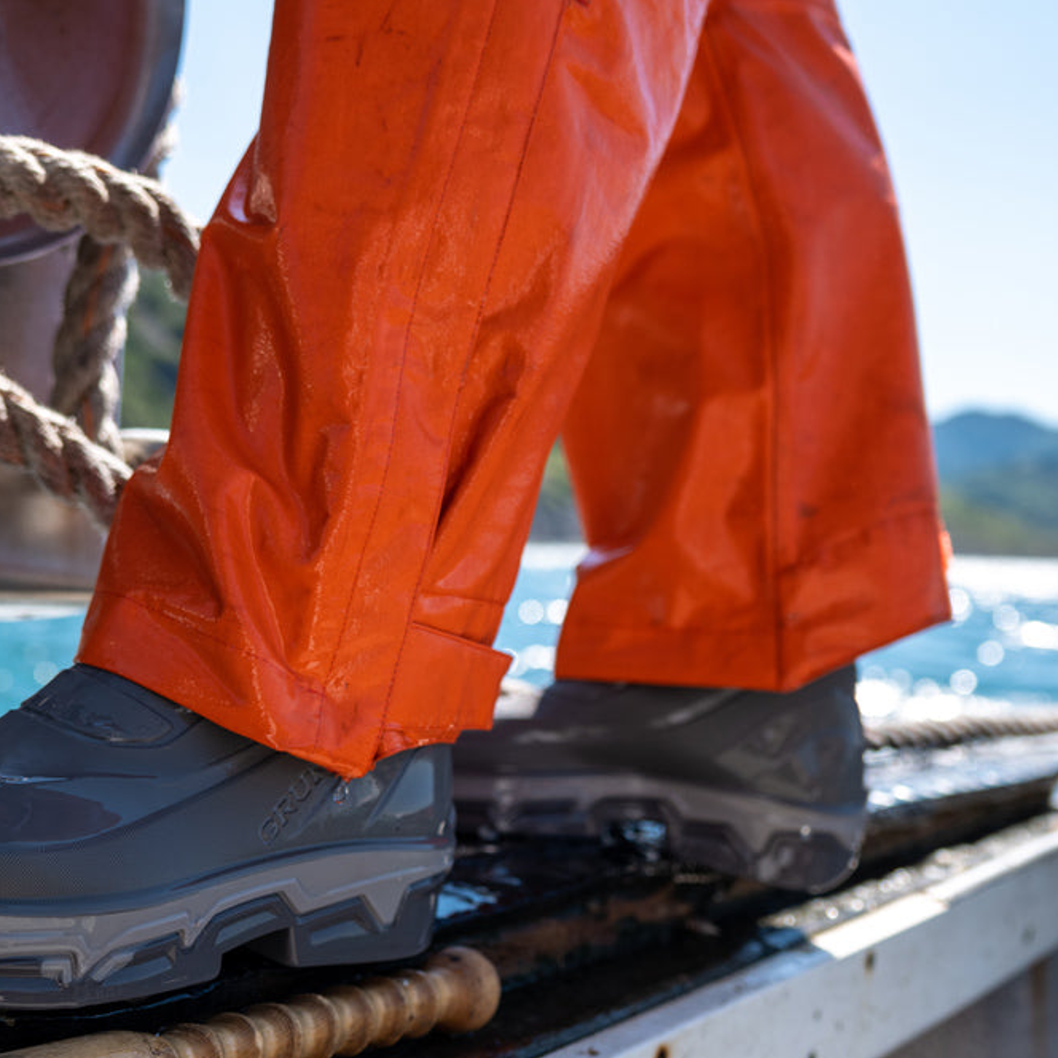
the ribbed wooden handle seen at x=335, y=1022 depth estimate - 832 millimetres
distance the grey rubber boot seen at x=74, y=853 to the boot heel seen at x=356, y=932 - 151 millimetres
